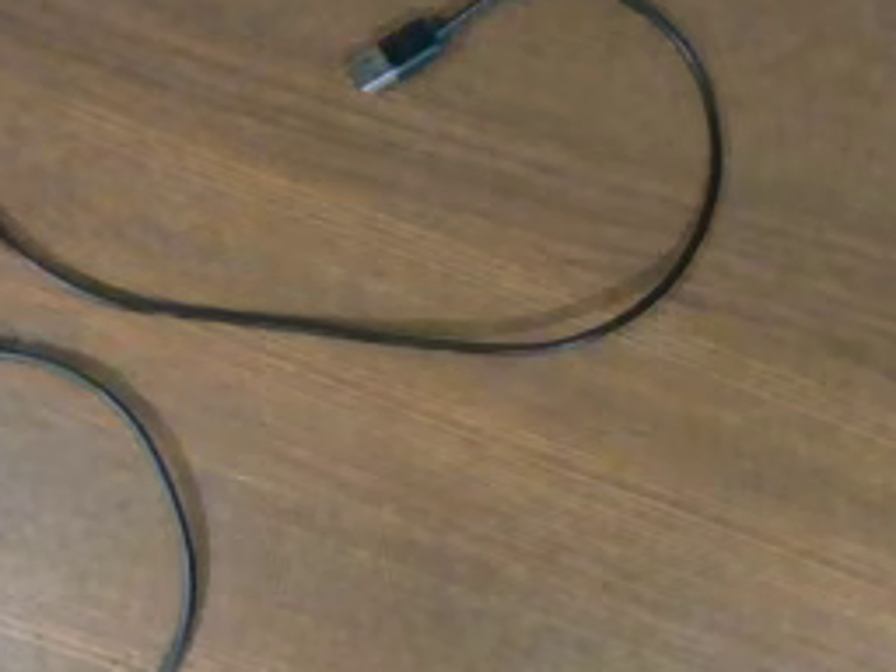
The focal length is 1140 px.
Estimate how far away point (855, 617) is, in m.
0.362
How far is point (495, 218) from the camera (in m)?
0.367
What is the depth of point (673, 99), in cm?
37.0
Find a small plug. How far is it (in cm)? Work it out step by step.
Pixel: (407, 50)
Endpoints: (356, 80), (443, 28)
Size in pixels = √((443 - 356)² + (80 - 28)²) = 101 px
Physical size ≈ 3.3 cm
Distance = focal length × physical size / size in pixels = 1140 × 3.3 / 101 = 37.2 cm
